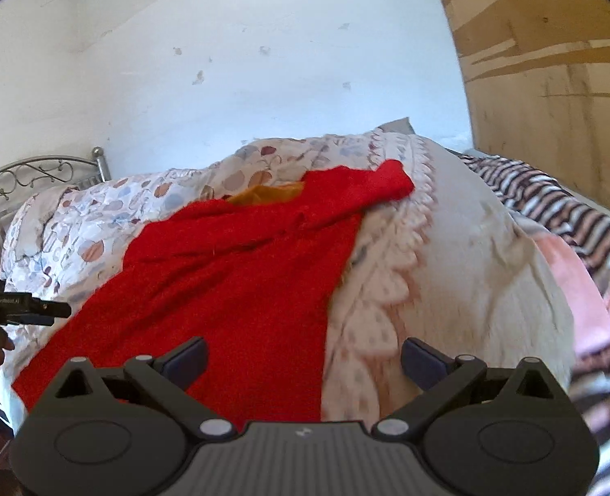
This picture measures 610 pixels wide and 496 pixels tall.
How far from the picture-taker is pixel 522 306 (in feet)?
0.513

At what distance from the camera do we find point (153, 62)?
1408mm

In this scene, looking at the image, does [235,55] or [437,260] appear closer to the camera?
[437,260]

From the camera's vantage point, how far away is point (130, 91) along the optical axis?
150.1 centimetres

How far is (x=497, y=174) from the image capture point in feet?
1.755

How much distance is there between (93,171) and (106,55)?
2.724 feet

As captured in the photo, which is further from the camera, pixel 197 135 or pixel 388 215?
pixel 197 135

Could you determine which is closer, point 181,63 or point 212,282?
point 212,282

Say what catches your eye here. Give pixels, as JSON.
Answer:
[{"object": "curled metal bedstead", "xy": [37, 176]}, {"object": "light wooden panel", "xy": [546, 86]}, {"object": "striped blanket", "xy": [566, 212]}]

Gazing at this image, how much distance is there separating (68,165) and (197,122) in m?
0.908

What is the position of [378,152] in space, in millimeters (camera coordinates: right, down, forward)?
(161, -212, 631)

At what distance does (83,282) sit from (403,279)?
0.553m

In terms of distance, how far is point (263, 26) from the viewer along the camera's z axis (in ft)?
4.124

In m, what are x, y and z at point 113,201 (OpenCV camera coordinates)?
(-0.604, -0.157, 0.811)

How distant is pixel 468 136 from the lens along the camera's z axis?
4.244 feet

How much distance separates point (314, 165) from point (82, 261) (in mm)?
577

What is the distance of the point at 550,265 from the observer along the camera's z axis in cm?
20.1

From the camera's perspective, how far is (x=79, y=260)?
1.814ft
